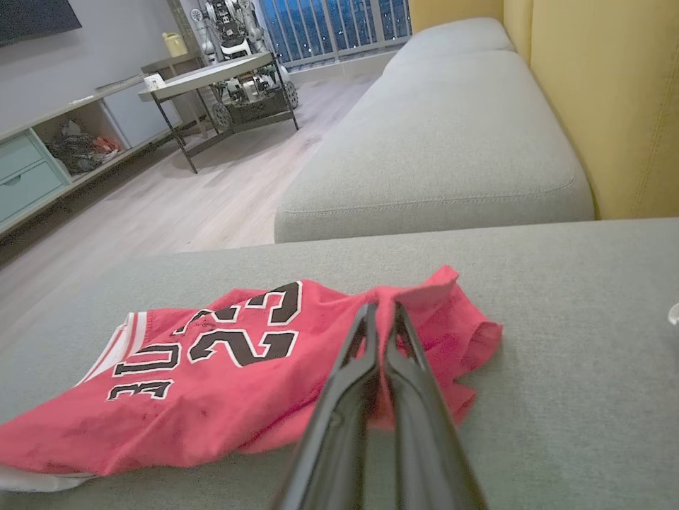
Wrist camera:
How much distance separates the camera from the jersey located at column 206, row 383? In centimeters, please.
23.5 centimeters
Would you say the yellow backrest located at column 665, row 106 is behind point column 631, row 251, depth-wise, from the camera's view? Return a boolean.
true
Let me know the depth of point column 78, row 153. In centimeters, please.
214.1 centimeters
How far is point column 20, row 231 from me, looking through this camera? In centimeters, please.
211.8 centimeters
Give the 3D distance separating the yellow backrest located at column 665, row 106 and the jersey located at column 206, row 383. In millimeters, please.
510 millimeters
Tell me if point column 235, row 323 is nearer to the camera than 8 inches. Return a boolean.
false
